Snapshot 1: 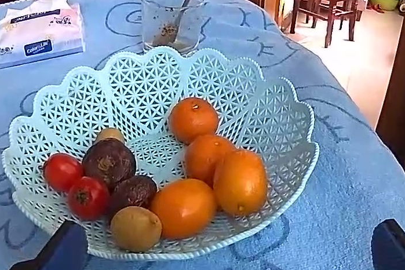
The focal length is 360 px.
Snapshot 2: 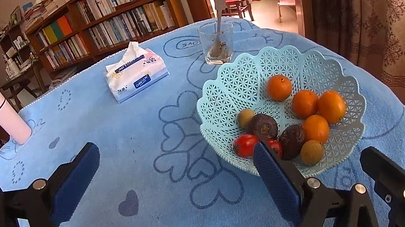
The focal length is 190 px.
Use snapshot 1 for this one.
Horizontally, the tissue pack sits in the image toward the left.
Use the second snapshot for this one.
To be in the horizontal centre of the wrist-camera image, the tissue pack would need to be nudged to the right.
